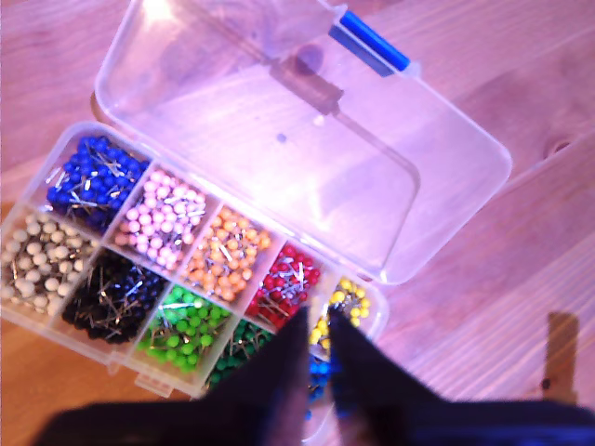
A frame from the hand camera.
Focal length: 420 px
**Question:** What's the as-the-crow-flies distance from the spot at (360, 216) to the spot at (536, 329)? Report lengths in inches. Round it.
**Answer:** 4 inches

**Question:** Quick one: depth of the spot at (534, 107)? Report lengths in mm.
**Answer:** 201 millimeters

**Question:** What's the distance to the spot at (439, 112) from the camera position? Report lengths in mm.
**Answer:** 186 millimeters

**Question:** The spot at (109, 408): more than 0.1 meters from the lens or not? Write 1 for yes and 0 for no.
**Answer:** 0

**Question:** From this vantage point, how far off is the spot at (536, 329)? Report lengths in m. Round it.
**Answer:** 0.21 meters

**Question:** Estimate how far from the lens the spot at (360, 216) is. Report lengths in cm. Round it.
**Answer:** 18 centimeters

